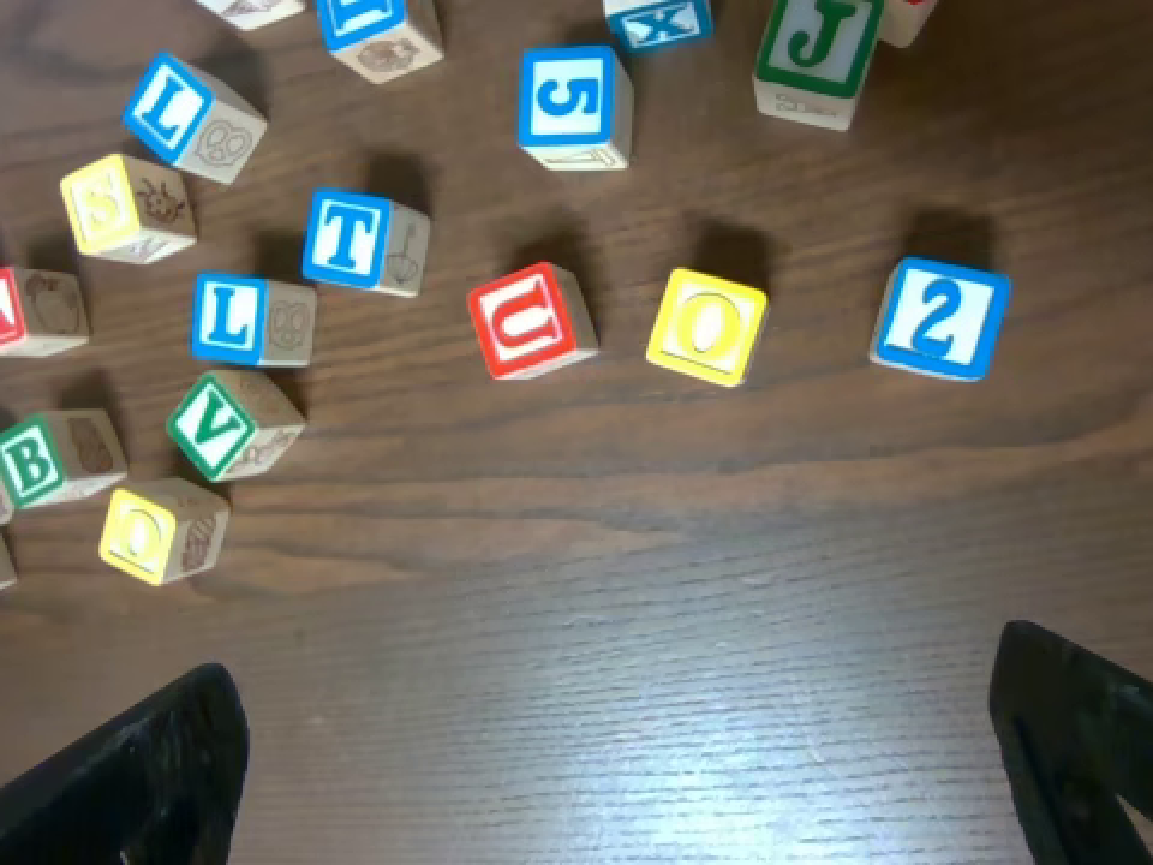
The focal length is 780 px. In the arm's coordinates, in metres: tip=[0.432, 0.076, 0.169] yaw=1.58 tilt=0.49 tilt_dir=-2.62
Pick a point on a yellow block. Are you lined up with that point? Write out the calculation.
Yellow block: at (709, 320)
Going straight down, the gripper lands at: (726, 527)
Error right in the image ≈ -0.002 m
Error up in the image ≈ 0.066 m
Image right, in the arm's axes = (cos(yaw), sin(yaw)) = (cos(1.58), sin(1.58)) = (-0.009, 1.000)
Image up, in the arm's axes = (-sin(yaw), cos(yaw)) = (-1.000, -0.009)
Move = error right × image right + error up × image up = -0.002 × (-0.009, 1.000) + 0.066 × (-1.000, -0.009) = (-0.066, -0.003) m
New position = tip + move = (0.432, 0.076) + (-0.066, -0.003) = (0.366, 0.073) m
Distance to move = √((-0.066)² + (-0.003)²) = 0.066 m
Lined up (within 0.02 m)? 0.066 ≥ 0.02, so no
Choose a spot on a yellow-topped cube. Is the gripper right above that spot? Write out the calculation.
Yellow-topped cube: at (123, 193)
Going straight down, the gripper lands at: (726, 527)
Error right in the image ≈ -0.215 m
Error up in the image ≈ 0.118 m
Image right, in the arm's axes = (cos(yaw), sin(yaw)) = (cos(1.58), sin(1.58)) = (-0.009, 1.000)
Image up, in the arm's axes = (-sin(yaw), cos(yaw)) = (-1.000, -0.009)
Move = error right × image right + error up × image up = -0.215 × (-0.009, 1.000) + 0.118 × (-1.000, -0.009) = (-0.116, -0.216) m
New position = tip + move = (0.432, 0.076) + (-0.116, -0.216) = (0.316, -0.140) m
Distance to move = √((-0.116)² + (-0.216)²) = 0.245 m
Lined up (within 0.02 m)? 0.245 ≥ 0.02, so no
